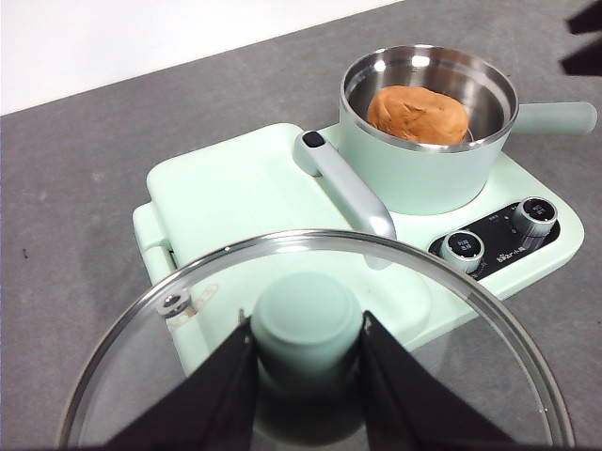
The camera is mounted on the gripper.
Quick check: how far is the small steamer at pixel column 423, row 155 from the lid at pixel column 189, row 301?
A: 348 millimetres B: 237 millimetres
Answer: B
How much further from the camera does the small steamer at pixel column 423, row 155 appear to be than the lid at pixel column 189, row 301?
A: 166 millimetres B: 723 millimetres C: 80 millimetres D: 347 millimetres
Answer: A
distance camera the spot at column 324, row 233
A: 196 millimetres B: 134 millimetres
Answer: A
Quick one: the spot at column 248, row 398 nearer the lens than the spot at column 195, row 185?
A: Yes B: No
Answer: A
Depth estimate for the spot at column 267, row 366, please.
A: 108 millimetres B: 62 millimetres
Answer: A
Out of the spot at column 509, row 327 and the spot at column 17, row 141, which one is the farther away?
A: the spot at column 509, row 327 B: the spot at column 17, row 141
Answer: B
Tell me how far into the scene the spot at column 259, row 69 sits, measured from the camera.
A: 951 millimetres B: 670 millimetres
Answer: B
